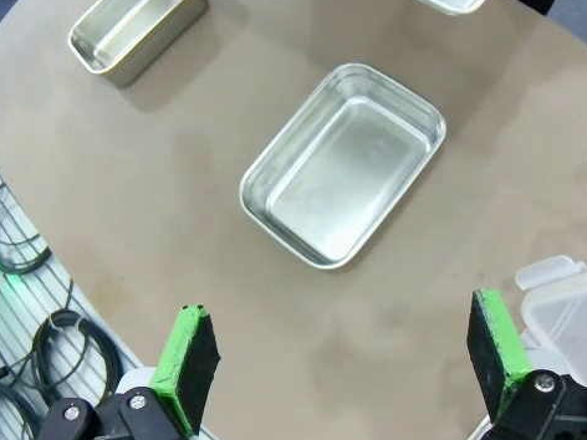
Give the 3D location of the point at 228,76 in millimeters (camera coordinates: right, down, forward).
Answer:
(-79, -168, 515)

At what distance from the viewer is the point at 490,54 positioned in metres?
0.447

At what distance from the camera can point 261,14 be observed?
0.525 meters

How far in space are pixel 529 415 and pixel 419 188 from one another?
374 millimetres

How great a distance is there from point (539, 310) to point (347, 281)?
183 mm

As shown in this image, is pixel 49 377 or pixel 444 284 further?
pixel 49 377

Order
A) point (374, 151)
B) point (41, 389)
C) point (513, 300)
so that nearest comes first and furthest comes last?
point (513, 300) < point (374, 151) < point (41, 389)

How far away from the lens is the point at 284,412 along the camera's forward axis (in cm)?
41.9

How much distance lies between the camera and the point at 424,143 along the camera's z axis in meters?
0.443

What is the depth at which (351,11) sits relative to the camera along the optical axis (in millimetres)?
498

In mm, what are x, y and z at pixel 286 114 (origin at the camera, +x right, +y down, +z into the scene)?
(-8, -114, 487)

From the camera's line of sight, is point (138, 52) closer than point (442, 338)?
No

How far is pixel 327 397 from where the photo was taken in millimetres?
413

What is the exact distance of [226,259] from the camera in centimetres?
46.6

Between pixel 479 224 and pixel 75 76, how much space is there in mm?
564

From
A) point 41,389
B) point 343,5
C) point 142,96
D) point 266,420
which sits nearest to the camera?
point 266,420

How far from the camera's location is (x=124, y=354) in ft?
2.051

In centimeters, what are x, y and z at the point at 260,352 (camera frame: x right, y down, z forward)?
(-3.4, 13.1, 43.7)

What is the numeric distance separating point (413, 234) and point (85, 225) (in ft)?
1.254

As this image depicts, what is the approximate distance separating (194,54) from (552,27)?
439 mm

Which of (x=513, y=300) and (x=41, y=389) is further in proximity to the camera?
(x=41, y=389)

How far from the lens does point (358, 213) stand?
0.443 meters

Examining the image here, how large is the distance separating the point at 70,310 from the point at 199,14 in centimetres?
48.0
